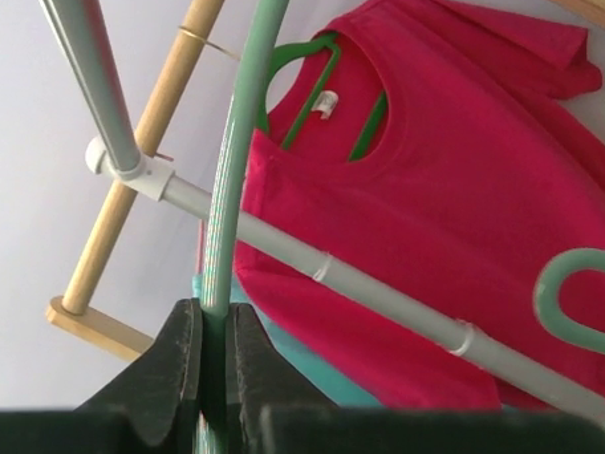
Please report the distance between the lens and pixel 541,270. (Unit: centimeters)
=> It's about 57.2 centimeters away.
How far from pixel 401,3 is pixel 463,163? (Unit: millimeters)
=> Estimated: 196 millimeters.
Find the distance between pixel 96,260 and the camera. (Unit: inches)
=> It's 23.3 inches away.
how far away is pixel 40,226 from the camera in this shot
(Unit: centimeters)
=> Maybe 70.2 centimeters.
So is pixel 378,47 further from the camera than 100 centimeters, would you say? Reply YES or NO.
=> NO
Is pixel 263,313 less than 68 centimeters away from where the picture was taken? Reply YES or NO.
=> YES
